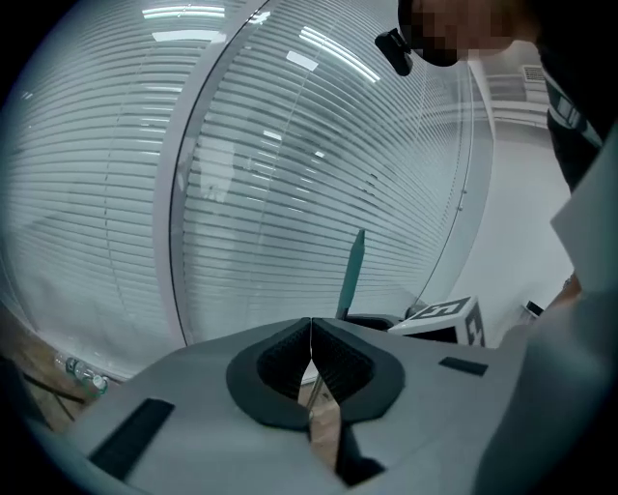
Looking through the camera, the spot at pixel (401, 165) is about 36 cm away.
From the viewpoint of this photo, the spot at pixel (186, 165) is 19 cm away.
In this image, the depth of the spot at pixel (415, 147) is roughly 35 cm.
The z-distance from the camera to the spot at pixel (326, 178) is 30 cm.
